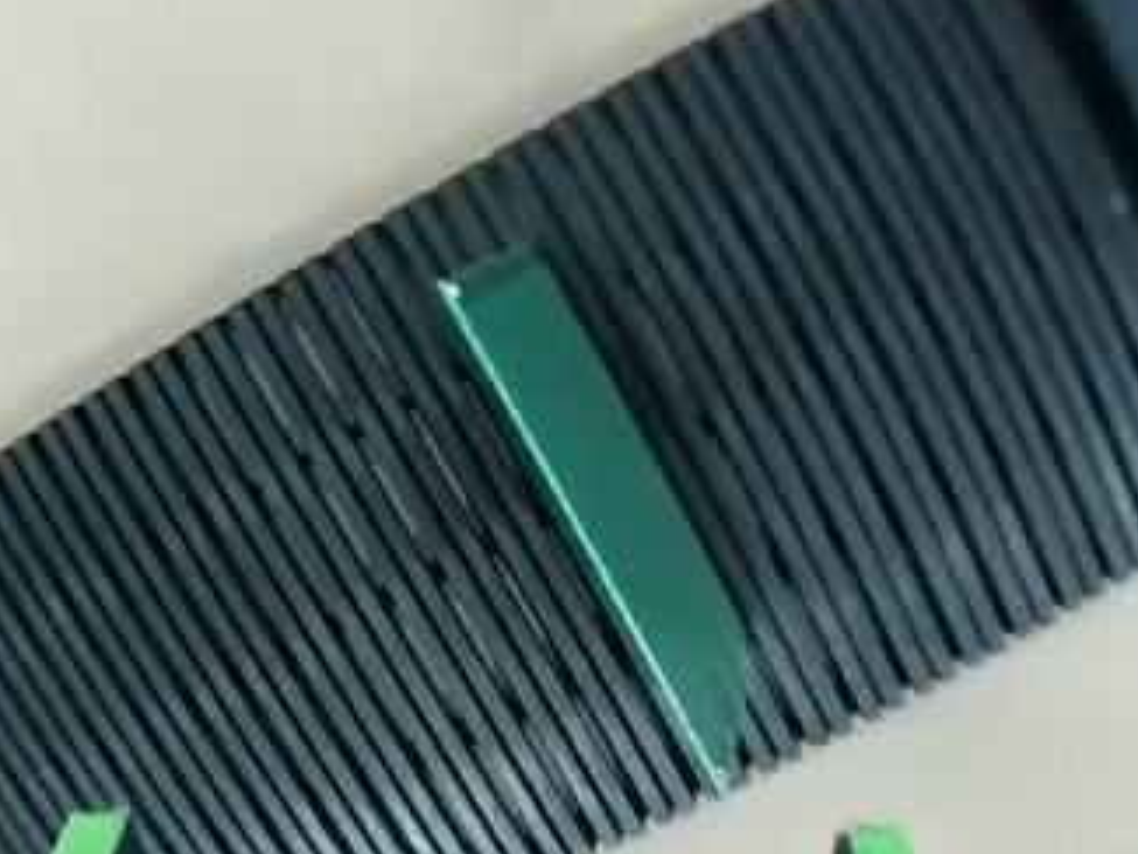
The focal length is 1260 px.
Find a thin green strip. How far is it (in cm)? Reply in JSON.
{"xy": [597, 512], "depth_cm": 26.3}
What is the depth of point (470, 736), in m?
0.34
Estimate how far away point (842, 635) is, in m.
0.32
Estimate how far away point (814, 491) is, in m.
0.32
